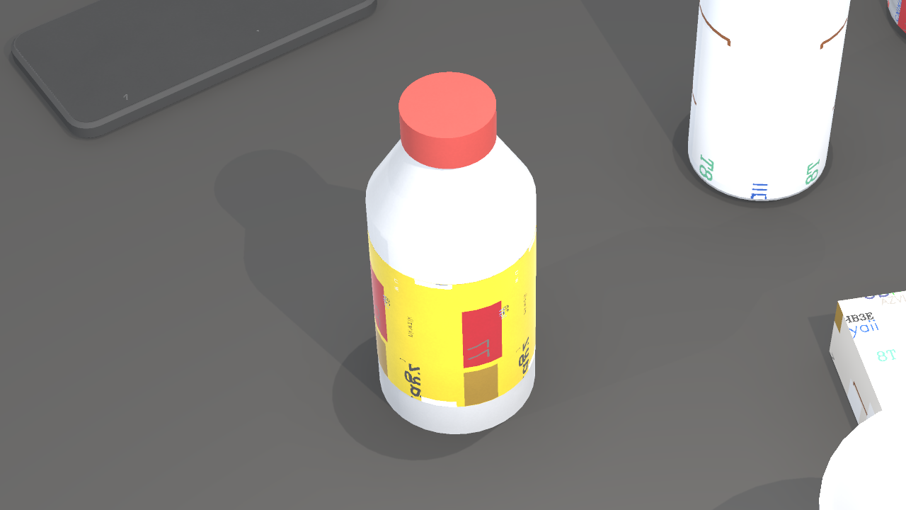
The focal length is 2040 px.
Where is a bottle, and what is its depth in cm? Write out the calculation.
Pixel: (453, 261)
Edge pixels: (369, 253), (535, 253)
Apparent span = 535 - 369 = 166 px
Physical span ~ 5.3 cm
Depth = focal length * physical span / apparent span = 2040 * 5.3 / 166 = 65.1 cm
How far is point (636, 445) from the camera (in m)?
0.695
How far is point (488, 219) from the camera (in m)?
0.635
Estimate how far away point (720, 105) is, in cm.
74.3
